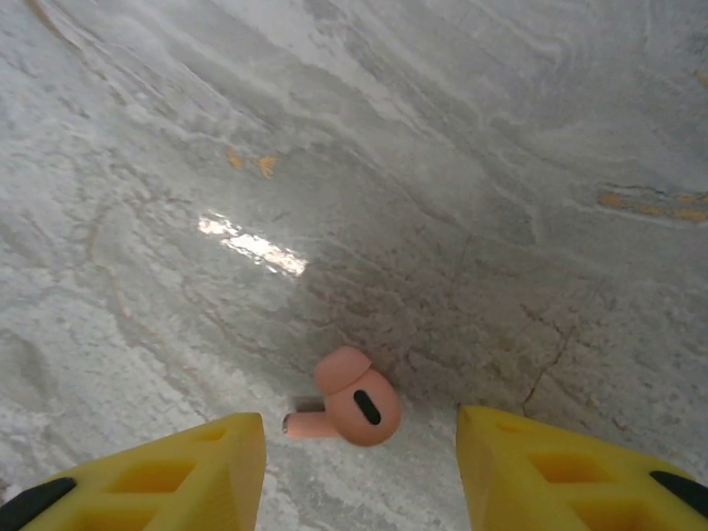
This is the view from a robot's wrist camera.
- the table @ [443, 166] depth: 8.2 cm.
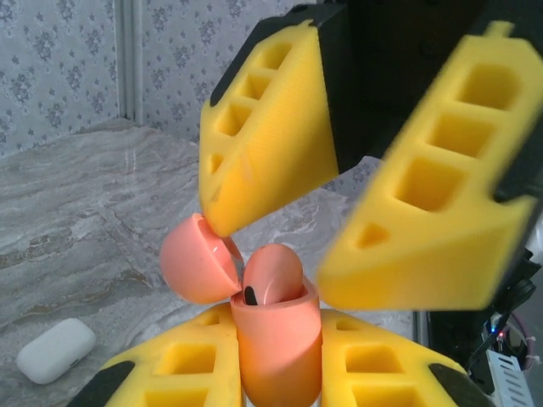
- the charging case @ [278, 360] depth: 7.0 cm.
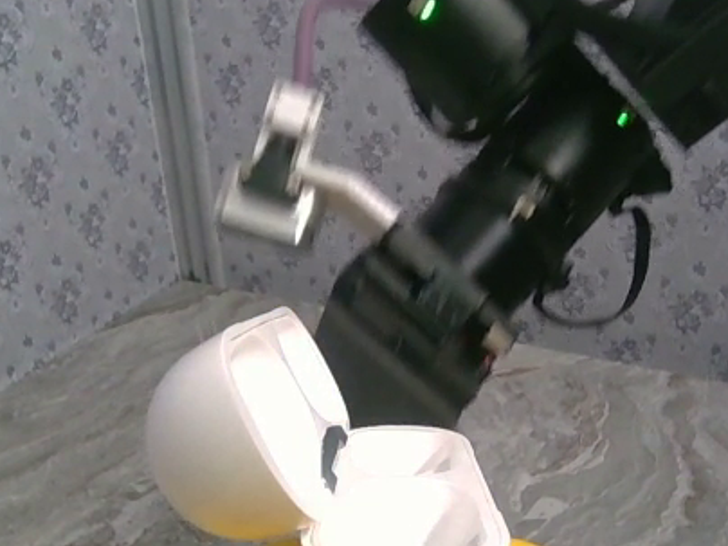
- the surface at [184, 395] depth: 6.6 cm.
